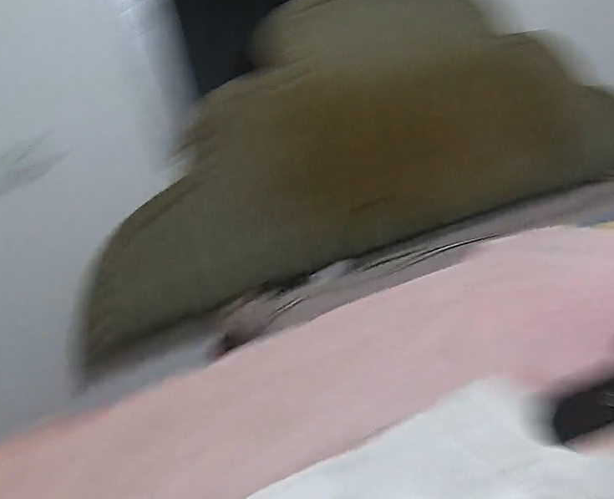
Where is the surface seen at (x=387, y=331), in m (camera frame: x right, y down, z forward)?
(0.087, 0.088, 0.668)

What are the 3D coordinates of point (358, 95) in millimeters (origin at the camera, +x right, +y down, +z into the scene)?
(137, -431, 1697)

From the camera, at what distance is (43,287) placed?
145.5 centimetres

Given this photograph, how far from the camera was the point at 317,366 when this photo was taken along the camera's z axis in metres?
0.617

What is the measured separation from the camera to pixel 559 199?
1812 millimetres

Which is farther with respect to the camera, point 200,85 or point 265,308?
point 200,85

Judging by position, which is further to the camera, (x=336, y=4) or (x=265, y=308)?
(x=336, y=4)

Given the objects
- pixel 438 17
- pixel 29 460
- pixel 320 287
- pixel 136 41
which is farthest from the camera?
pixel 438 17

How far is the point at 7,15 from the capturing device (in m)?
1.461

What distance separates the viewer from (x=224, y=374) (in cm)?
68.3

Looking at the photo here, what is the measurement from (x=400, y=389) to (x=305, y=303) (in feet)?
2.622

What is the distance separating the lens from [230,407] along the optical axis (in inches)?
22.15

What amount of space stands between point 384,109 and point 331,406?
135.0cm

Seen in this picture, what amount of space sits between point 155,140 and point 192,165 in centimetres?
12.3

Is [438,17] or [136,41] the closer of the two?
[136,41]

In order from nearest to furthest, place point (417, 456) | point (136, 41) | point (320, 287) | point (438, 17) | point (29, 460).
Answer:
point (417, 456)
point (29, 460)
point (320, 287)
point (136, 41)
point (438, 17)

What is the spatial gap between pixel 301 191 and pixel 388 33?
55.3 centimetres

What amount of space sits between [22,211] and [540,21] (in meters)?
1.689

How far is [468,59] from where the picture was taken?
1813 mm

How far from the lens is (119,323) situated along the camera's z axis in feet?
4.826

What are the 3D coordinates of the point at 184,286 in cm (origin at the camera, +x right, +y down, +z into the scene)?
(-30.4, 8.5, 152.5)

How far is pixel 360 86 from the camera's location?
1699 mm

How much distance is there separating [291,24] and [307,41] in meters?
0.066
